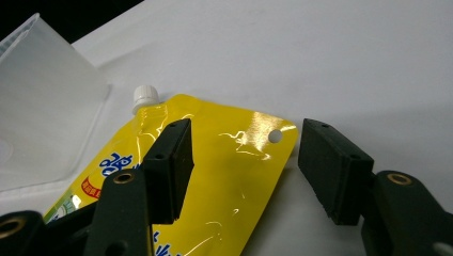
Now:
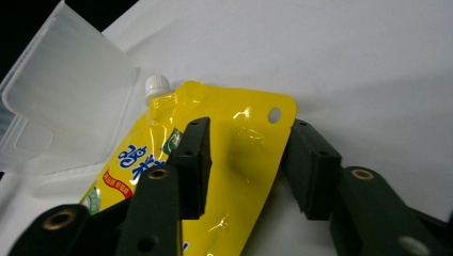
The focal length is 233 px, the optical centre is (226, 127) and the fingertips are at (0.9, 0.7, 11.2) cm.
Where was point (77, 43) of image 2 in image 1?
[49, 56]
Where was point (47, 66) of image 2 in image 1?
[14, 77]
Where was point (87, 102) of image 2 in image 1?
[53, 116]
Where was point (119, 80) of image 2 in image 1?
[89, 96]
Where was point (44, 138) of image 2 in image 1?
[3, 151]
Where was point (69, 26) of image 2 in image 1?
[42, 39]
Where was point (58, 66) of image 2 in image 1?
[26, 78]
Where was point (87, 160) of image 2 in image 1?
[46, 177]
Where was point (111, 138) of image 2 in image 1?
[77, 154]
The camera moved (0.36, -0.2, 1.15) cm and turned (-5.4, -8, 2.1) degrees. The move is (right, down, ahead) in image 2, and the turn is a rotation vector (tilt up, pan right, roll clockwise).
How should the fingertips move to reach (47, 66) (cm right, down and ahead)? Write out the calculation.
Match in image 1: (14, 77)
Lens distortion: small
With the camera's turn undone = (14, 77) rotated by (5.4, 8, -2.1) degrees = (62, 67)
Shift in x = 62 − 47 = 15 px
Pixels from centre = 62 − 226 = -164 px
Depth = (focal length × move right − pixels from centre × move ahead) ÷ shift = (233 × 0.36 − (-164) × 1.15) ÷ 15 = (83.88 − (-188.6)) ÷ 15 = 272.48 ÷ 15 = 18.2 cm
Right of the camera = (x − centre x) × depth ÷ focal length = (47 − 226) × 18.2 ÷ 233 = -14.0 cm
Down from the camera = (y − centre y) × depth ÷ focal length = (66 − 127) × 18.2 ÷ 233 = -4.8 cm
Offset = (right, down, depth) − fingertips = (-14.0, -4.8, 18.2) − (0.9, 0.7, 11.2) = (-14.9, -5.5, 7.0) cm
Between the fingers? no
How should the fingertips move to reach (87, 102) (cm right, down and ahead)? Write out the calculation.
Match in image 1: (53, 116)
Lens distortion: small, but the shift is too small to rely on once the turn is undone
Estimated depth ≈ 21.4 cm
Right of the camera = (x − centre x) × depth ÷ focal length = (87 − 226) × 21.4 ÷ 233 = -12.8 cm
Down from the camera = (y − centre y) × depth ÷ focal length = (102 − 127) × 21.4 ÷ 233 = -2.3 cm
Offset = (right, down, depth) − fingertips = (-12.8, -2.3, 21.4) − (0.9, 0.7, 11.2) = (-13.7, -3.0, 10.2) cm
Between the fingers? no
